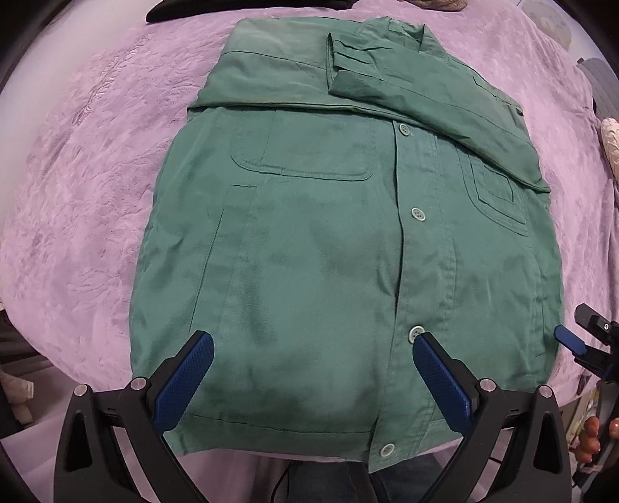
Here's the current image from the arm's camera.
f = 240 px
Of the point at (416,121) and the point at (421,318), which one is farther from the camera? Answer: point at (416,121)
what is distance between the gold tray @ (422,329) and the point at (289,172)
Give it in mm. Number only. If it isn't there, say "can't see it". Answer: can't see it
